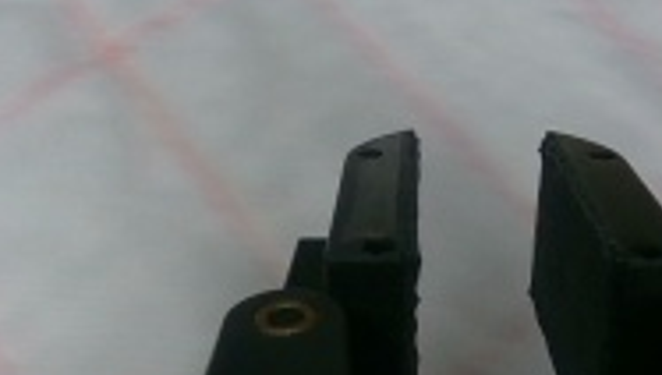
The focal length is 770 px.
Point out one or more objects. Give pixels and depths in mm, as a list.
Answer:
- cloth [8, 61]: 157 mm

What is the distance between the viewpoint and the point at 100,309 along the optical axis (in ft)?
0.447

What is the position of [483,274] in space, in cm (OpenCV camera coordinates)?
(2.9, 1.6, 14.2)

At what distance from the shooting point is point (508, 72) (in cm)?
16.2

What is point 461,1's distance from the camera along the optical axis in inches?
6.65

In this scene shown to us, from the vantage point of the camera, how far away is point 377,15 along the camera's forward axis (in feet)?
0.545

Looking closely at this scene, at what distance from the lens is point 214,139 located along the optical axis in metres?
0.151

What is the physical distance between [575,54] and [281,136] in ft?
0.221

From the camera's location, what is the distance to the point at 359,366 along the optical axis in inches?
2.95

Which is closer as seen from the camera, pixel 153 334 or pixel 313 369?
pixel 313 369

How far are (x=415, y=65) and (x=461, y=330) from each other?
0.057 metres

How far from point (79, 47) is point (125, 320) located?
58 mm

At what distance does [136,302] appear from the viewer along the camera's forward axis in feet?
0.450

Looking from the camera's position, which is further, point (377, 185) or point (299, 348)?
point (377, 185)

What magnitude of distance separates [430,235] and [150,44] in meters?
0.069

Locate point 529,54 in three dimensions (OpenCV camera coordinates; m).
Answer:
(0.044, -0.029, 0.164)

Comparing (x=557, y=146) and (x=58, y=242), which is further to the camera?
(x=58, y=242)

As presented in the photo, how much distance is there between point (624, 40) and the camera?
0.167m
